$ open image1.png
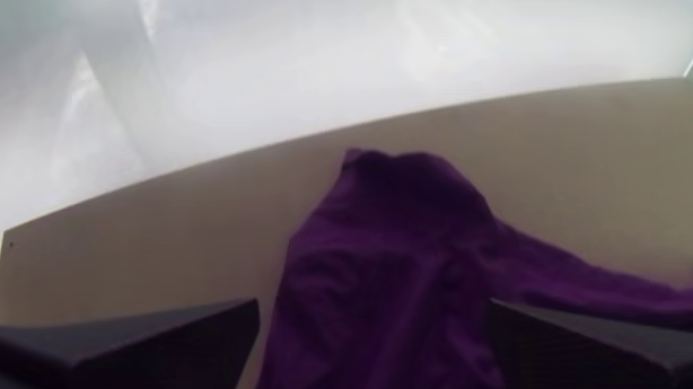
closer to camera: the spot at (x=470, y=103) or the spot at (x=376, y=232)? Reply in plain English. The spot at (x=376, y=232) is nearer the lens.
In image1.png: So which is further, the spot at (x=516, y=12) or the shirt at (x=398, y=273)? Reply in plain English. It's the spot at (x=516, y=12).
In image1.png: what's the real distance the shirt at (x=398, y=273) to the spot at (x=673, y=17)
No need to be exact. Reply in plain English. Roughly 87 centimeters in a straight line.
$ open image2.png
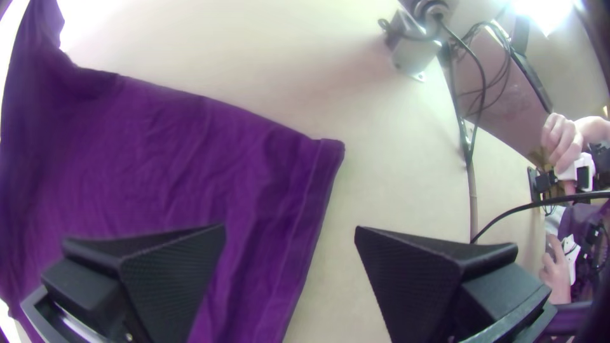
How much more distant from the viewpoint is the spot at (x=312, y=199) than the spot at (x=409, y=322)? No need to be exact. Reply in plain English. 12 centimeters, approximately.
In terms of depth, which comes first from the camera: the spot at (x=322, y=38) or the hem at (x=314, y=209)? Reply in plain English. The hem at (x=314, y=209).
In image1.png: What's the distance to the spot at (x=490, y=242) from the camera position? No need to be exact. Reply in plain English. Roughly 33 centimeters.
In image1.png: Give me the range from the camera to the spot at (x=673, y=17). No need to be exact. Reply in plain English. The camera is 57 centimeters from the spot at (x=673, y=17).
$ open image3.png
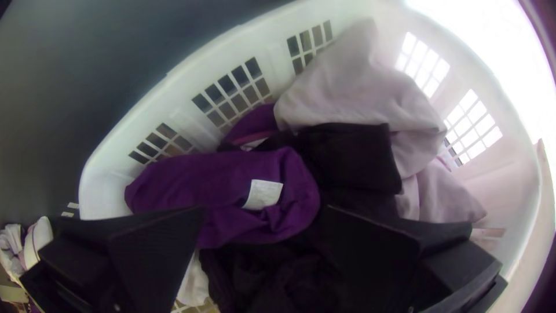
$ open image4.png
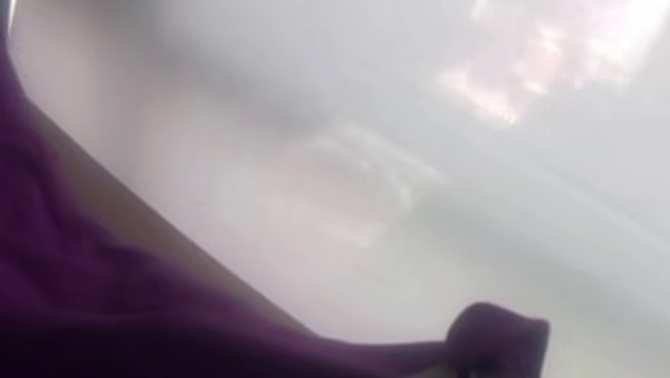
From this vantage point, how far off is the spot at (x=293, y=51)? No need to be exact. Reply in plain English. Somewhere near 69 centimeters.
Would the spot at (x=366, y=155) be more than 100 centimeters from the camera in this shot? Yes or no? No
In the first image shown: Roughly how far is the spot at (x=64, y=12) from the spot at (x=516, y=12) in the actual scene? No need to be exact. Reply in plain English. 62 centimeters
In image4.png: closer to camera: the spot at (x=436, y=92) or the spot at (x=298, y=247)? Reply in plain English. It's the spot at (x=436, y=92).
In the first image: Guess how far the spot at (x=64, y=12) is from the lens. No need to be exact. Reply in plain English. Approximately 33 centimeters.
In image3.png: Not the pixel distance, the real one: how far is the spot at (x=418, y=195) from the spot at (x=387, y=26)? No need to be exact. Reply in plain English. Around 25 centimeters, point to point.
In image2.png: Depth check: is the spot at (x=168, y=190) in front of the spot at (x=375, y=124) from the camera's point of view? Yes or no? Yes
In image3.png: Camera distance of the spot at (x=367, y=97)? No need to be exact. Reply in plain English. 22 centimeters from the camera.
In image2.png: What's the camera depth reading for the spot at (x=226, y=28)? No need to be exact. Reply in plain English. I'd estimate 24 centimeters.
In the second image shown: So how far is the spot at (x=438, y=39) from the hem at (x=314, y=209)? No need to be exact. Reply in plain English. Estimated: 26 centimeters.
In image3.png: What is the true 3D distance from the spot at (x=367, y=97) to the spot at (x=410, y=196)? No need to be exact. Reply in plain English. I'd say 14 centimeters.
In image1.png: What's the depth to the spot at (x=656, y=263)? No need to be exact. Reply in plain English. It's roughly 33 centimeters from the lens.
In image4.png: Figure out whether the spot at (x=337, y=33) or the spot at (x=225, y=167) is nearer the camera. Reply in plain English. Closer: the spot at (x=337, y=33)
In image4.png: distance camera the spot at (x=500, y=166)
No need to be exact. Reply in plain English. Estimated at 58 centimeters.
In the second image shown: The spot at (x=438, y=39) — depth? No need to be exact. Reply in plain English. It's roughly 19 centimeters from the lens.
